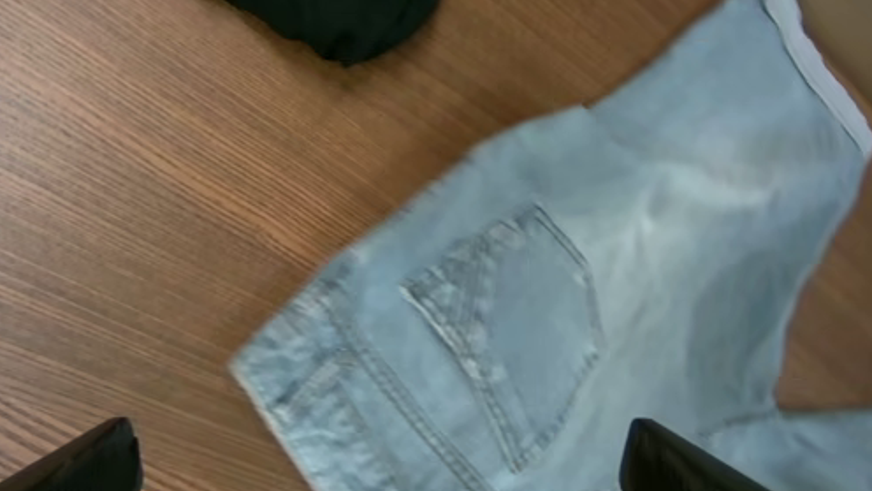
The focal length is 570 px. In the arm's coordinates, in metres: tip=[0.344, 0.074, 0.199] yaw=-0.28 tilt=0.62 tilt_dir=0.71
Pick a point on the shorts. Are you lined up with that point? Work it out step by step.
Shorts: pixel (596, 314)
Spot straight below the gripper: (233, 327)
Error right in the picture ≈ 0.237 m
Error up in the picture ≈ 0.003 m
Picture right, in the arm's axes = (cos(yaw), sin(yaw)) = (cos(-0.28), sin(-0.28)) = (0.961, -0.276)
Picture up, in the arm's axes = (-sin(yaw), cos(yaw)) = (0.276, 0.961)
Move = error right × picture right + error up × picture up = 0.237 × (0.961, -0.276) + 0.003 × (0.276, 0.961) = (0.229, -0.063) m
New position = tip + move = (0.344, 0.074) + (0.229, -0.063) = (0.573, 0.011) m
Distance to move = √(0.229² + (-0.063)²) = 0.238 m
Lined up (within 0.02 m)? 0.238 ≥ 0.02, so no
